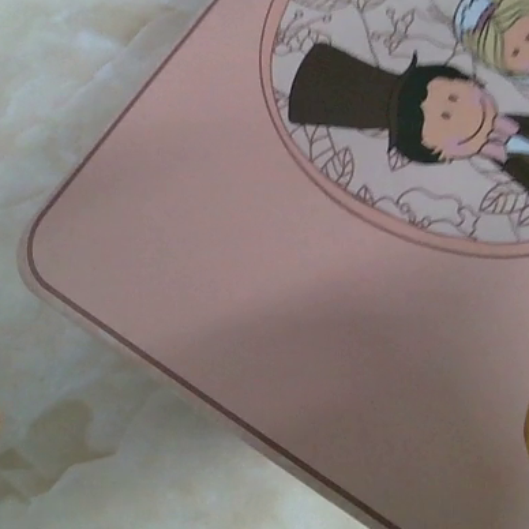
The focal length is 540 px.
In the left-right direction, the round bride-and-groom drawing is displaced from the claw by 6.1 centimeters to the right.
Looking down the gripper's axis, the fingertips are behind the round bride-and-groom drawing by 7.3 centimeters.
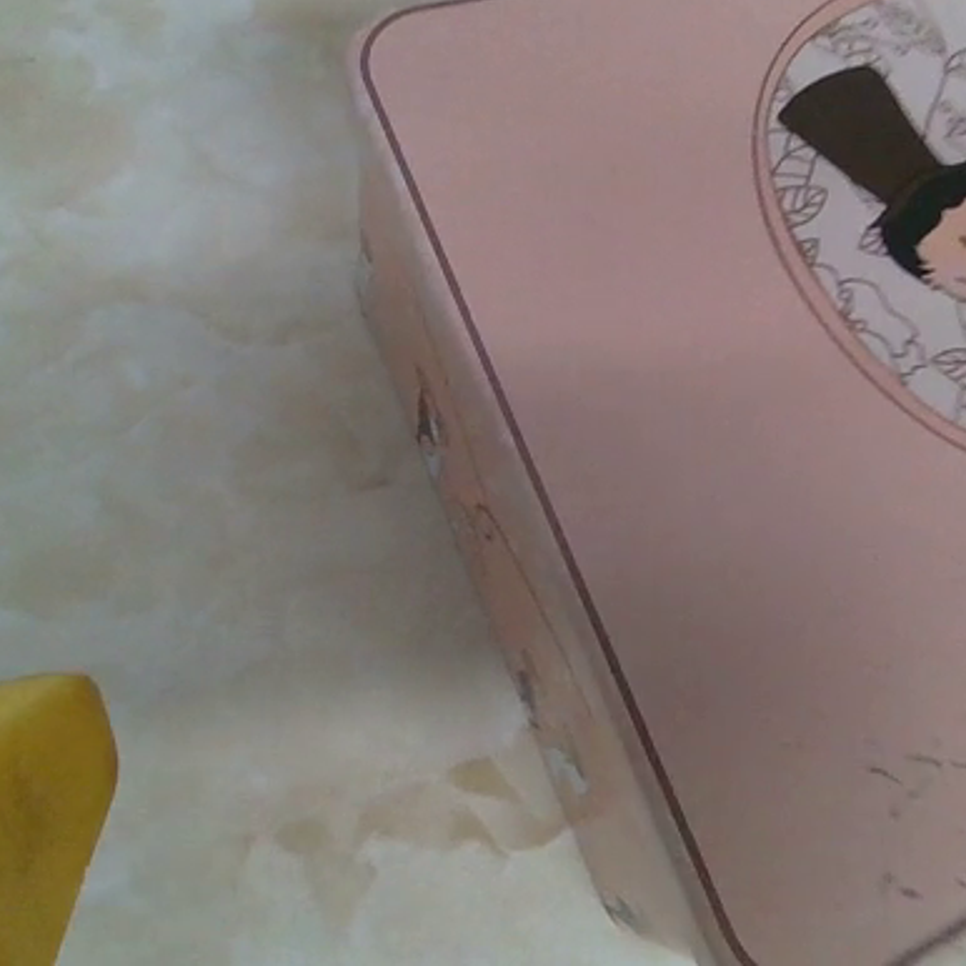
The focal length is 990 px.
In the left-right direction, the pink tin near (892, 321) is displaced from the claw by 5.1 centimeters to the right.
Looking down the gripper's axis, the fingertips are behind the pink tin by 9.3 centimeters.
